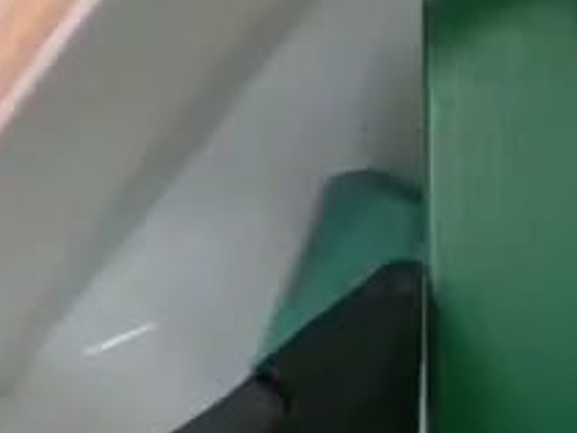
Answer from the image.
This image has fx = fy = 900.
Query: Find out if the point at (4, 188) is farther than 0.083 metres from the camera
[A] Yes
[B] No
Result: A
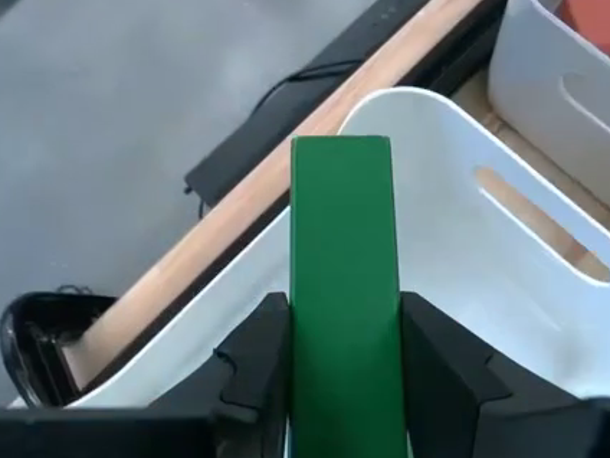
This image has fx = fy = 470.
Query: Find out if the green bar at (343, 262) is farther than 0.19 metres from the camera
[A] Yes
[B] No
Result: B
